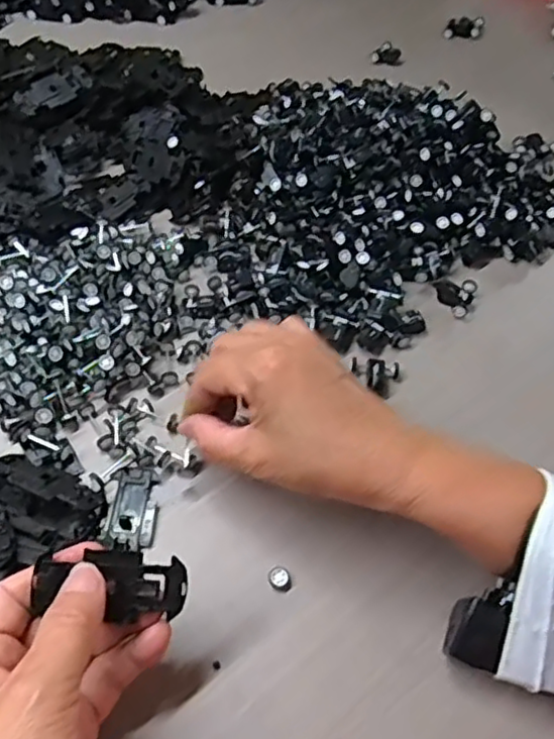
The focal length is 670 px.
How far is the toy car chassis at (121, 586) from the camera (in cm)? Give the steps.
Edges: (32, 578), (186, 592)
Physical span ~ 6.8 cm
Span in pixels = sqrt((186 - 32)**2 + (592 - 578)**2) = 155 px
Distance from the camera = focal length * physical span / span in pixels = 670 * 6.8 / 155 = 29.4 cm
